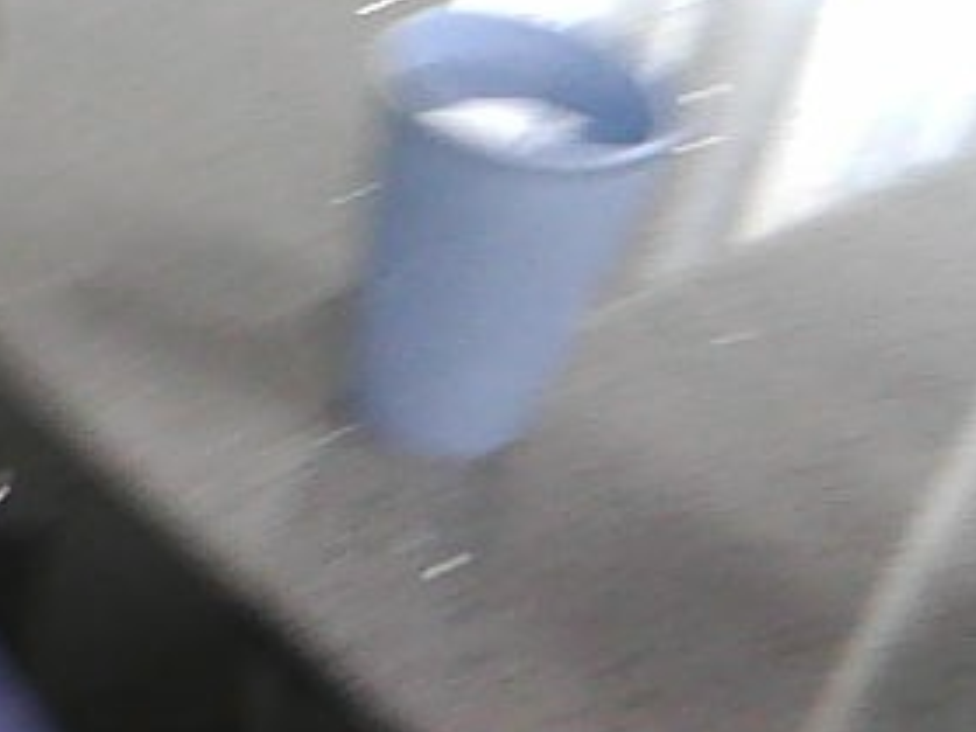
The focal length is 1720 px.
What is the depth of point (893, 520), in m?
0.536
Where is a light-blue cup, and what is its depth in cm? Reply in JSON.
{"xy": [494, 239], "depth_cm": 44.3}
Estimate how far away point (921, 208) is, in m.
0.712
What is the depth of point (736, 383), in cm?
57.7
